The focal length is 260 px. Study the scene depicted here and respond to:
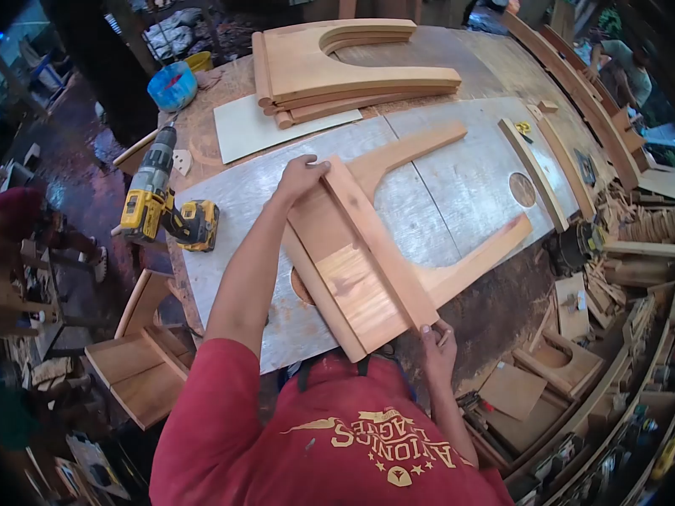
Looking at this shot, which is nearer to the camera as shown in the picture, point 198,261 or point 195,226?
point 195,226

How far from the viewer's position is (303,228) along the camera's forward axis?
0.534 m

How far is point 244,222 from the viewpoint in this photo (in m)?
0.563

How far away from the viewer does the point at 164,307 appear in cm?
136.9

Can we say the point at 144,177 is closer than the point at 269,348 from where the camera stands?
Yes

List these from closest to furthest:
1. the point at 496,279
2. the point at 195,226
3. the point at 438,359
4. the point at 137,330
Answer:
the point at 438,359 < the point at 195,226 < the point at 137,330 < the point at 496,279

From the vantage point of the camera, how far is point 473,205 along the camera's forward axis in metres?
0.590

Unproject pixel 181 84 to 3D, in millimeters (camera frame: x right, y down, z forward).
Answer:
(-484, -517, 566)

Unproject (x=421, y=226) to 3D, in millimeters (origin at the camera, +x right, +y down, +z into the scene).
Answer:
(193, -60, 572)

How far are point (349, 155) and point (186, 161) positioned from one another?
1.442 ft

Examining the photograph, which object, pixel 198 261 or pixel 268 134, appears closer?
pixel 198 261

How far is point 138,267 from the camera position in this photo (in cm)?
153.5

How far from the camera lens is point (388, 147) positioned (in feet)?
1.964

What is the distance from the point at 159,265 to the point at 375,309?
5.139ft

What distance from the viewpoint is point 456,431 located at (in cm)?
35.1

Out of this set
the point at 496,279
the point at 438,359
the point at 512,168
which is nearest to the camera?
the point at 438,359

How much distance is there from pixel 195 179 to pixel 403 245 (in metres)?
0.546

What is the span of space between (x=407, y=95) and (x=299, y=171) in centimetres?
43.0

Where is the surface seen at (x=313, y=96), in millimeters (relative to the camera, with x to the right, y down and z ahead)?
(-60, -383, 555)

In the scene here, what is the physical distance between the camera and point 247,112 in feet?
1.995

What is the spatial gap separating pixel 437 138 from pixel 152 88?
0.893 metres

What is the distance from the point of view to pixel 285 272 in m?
0.536

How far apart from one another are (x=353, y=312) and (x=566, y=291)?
77.29 inches
